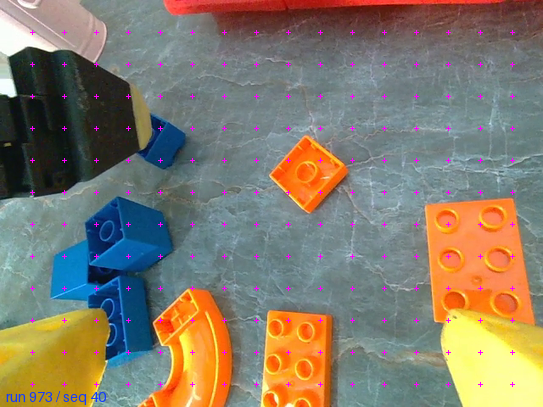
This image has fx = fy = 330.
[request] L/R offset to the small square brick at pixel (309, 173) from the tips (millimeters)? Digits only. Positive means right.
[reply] +19
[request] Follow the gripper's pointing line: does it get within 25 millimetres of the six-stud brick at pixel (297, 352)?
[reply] No.
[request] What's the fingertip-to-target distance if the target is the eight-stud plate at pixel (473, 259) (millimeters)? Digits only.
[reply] 84
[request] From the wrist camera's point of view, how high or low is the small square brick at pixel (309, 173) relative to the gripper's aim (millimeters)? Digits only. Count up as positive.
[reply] +6
